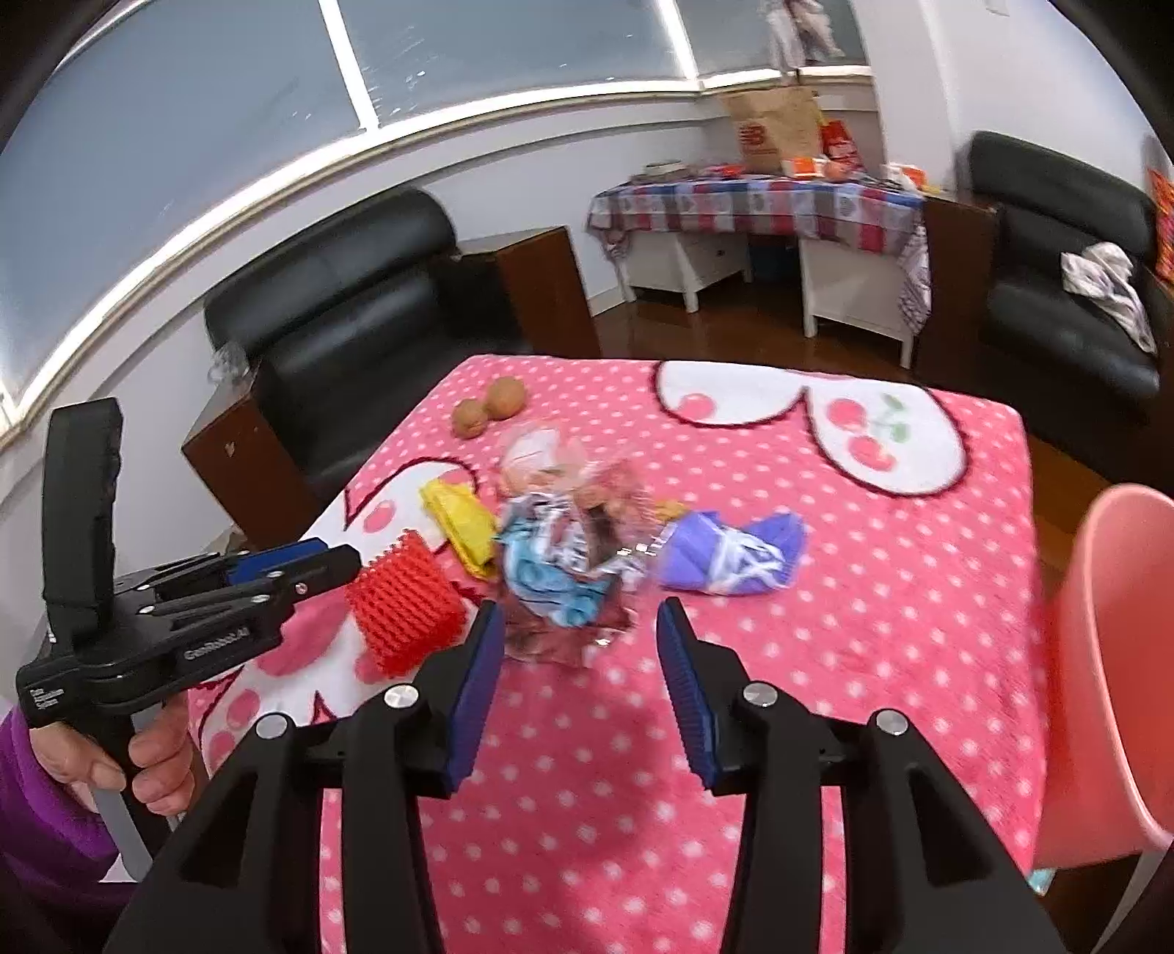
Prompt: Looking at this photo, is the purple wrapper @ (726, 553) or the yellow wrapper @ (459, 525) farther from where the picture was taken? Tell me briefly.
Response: The yellow wrapper.

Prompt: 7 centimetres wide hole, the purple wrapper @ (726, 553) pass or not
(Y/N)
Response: Y.

